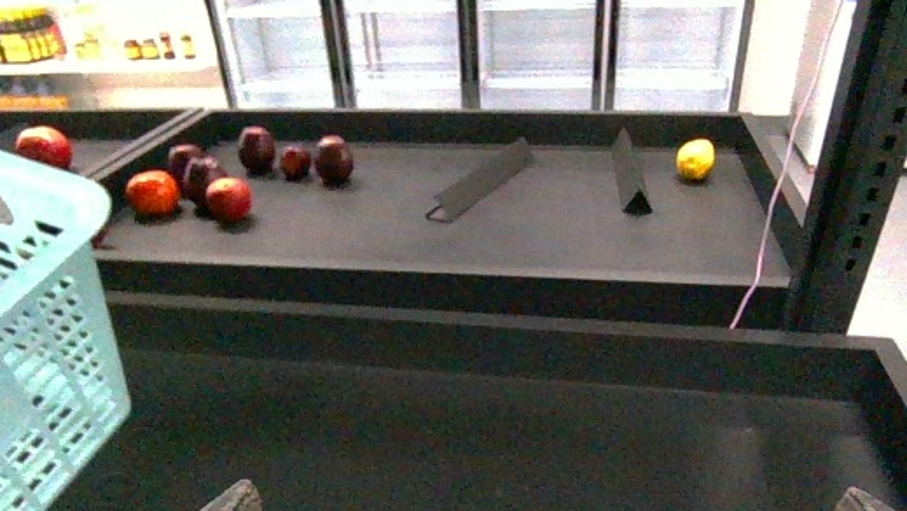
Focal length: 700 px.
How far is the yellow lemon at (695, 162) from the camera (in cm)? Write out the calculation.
Real size ≈ 8.2 cm
Edges: (695, 139), (695, 182)
Size in the image = 182 − 139 = 43 px
Depth = focal length × real size ÷ size in the image = 700 × 8.2 ÷ 43 = 133.5 cm
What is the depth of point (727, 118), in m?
1.43
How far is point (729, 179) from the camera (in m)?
1.31
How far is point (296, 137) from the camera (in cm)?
156.1
